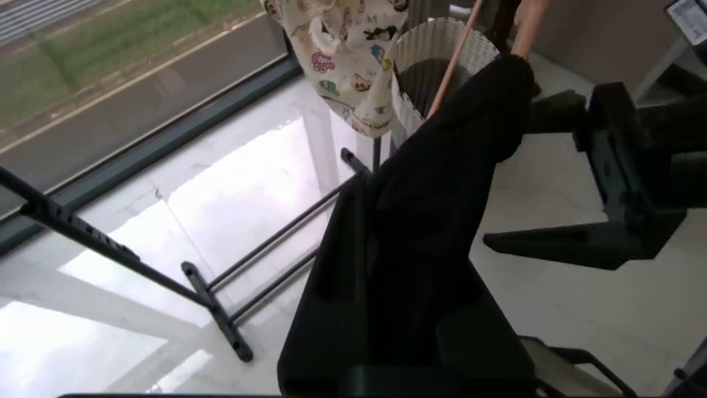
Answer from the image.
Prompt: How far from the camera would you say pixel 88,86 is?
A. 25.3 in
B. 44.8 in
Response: B

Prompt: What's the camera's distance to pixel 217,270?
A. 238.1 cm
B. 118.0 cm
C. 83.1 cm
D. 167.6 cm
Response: B

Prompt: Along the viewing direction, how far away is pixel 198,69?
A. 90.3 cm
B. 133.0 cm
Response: B

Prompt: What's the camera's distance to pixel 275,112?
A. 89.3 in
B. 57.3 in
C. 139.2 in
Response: B

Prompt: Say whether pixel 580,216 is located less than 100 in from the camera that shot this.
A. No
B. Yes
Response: B

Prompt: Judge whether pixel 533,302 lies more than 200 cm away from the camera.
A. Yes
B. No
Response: B

